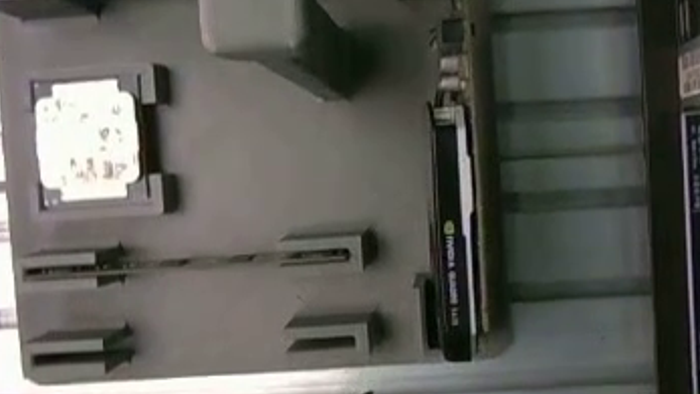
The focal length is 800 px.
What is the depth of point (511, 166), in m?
0.353
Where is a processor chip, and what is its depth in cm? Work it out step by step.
Position in the image: (87, 120)
Edges: (82, 81), (92, 201)
Size in the image = √((92 - 82)² + (201 - 81)²) = 120 px
Physical size ≈ 5.1 cm
Depth = focal length × physical size / size in the image = 800 × 5.1 / 120 = 34.0 cm
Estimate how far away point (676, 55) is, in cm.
33.2
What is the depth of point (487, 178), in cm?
34.1
